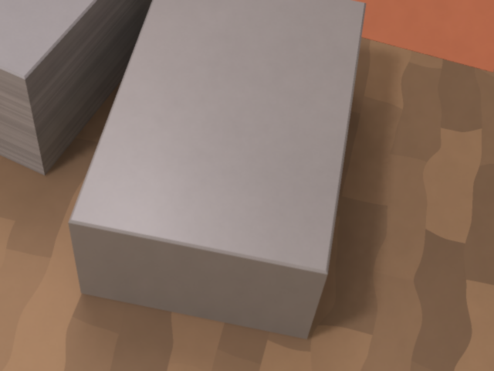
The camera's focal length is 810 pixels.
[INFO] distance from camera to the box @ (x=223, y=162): 28.1 centimetres
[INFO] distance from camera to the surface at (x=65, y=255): 31.2 centimetres
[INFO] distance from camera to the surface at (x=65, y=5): 30.8 centimetres
